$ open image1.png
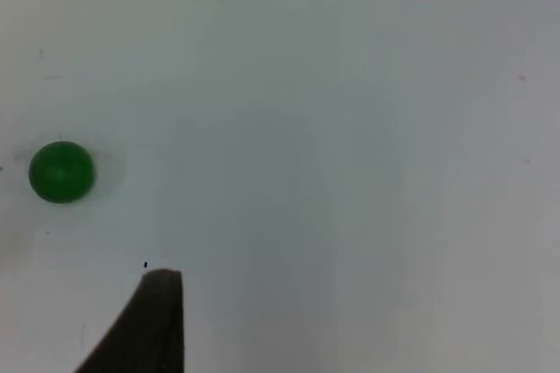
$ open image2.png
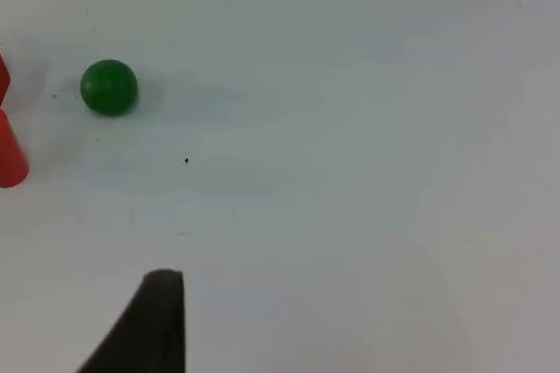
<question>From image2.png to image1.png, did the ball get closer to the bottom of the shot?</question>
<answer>Yes</answer>
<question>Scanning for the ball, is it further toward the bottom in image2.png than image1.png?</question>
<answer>No</answer>
